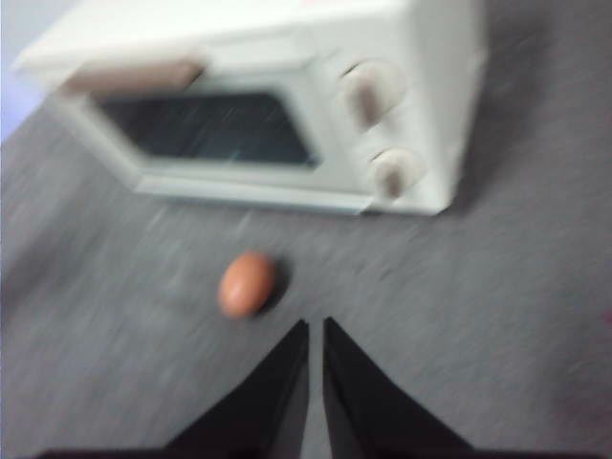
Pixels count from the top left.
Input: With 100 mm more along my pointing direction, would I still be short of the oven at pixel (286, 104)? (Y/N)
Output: Y
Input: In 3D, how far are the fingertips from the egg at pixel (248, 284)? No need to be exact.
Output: It measures 24 cm.
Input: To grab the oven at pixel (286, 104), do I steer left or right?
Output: The answer is left.
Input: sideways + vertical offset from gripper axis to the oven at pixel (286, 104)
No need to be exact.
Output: The gripper should go 2 cm left and 4 cm up.
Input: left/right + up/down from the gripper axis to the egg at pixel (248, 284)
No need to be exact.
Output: The alignment correction needed for the egg at pixel (248, 284) in the gripper frame is 6 cm left and 10 cm down.
